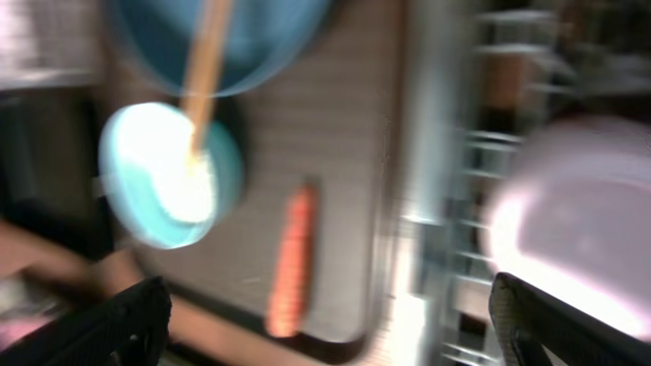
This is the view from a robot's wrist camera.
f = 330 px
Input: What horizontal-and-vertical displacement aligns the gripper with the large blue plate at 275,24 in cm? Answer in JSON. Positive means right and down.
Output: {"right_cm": -3.5, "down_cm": -7.5}
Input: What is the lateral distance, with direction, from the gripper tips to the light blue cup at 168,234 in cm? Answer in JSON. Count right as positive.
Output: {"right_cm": -14.1}
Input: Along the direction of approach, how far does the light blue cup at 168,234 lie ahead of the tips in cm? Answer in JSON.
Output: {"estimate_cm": 17.9}
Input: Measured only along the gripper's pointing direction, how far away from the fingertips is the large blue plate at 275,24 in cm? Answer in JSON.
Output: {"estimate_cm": 18.9}
